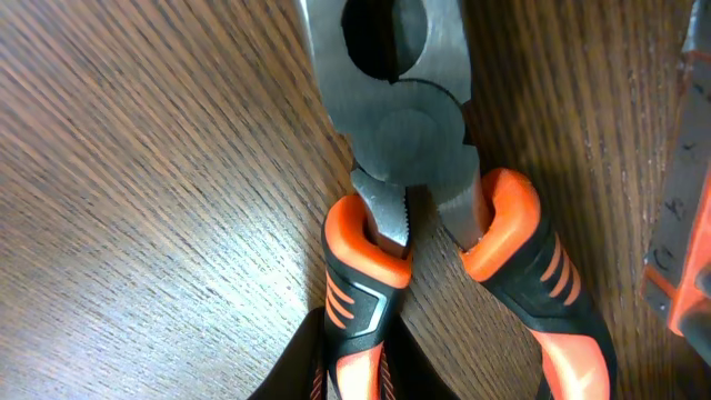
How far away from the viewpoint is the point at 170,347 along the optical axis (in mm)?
105

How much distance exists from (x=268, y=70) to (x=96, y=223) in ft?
0.175

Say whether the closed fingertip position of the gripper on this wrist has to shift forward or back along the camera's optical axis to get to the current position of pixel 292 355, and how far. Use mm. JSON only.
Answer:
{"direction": "back", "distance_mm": 28}

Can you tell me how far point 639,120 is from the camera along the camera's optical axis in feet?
0.226

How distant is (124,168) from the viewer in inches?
2.80

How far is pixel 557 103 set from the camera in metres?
0.066

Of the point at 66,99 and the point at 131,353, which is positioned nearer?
the point at 66,99

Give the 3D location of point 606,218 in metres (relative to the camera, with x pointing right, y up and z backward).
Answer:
(0.058, -0.004, -0.082)

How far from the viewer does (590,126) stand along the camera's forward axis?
6.9cm

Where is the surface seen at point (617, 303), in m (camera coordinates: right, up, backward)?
(0.073, -0.029, -0.100)

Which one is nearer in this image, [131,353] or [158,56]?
[158,56]

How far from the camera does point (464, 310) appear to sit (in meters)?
0.100

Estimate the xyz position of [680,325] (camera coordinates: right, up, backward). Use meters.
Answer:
(0.075, -0.029, -0.083)

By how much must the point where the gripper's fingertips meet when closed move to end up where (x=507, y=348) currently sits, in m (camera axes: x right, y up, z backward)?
(0.048, -0.012, -0.016)

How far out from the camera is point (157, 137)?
0.068 m

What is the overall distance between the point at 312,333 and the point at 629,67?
0.259 feet

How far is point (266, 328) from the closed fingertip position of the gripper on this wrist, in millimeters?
25

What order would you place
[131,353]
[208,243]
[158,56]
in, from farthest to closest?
1. [131,353]
2. [208,243]
3. [158,56]

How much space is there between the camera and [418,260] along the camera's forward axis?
0.288 ft

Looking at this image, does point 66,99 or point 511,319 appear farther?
point 511,319

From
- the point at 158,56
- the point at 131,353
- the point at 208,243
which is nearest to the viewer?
the point at 158,56

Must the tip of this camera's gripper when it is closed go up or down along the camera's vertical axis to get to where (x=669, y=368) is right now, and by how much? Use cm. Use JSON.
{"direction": "down", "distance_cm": 2.3}

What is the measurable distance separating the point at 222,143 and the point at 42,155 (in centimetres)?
3.5

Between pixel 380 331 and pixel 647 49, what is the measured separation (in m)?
0.070

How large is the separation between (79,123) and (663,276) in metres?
0.127

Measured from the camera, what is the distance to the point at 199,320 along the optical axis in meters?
0.098

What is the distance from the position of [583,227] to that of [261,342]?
0.090 m
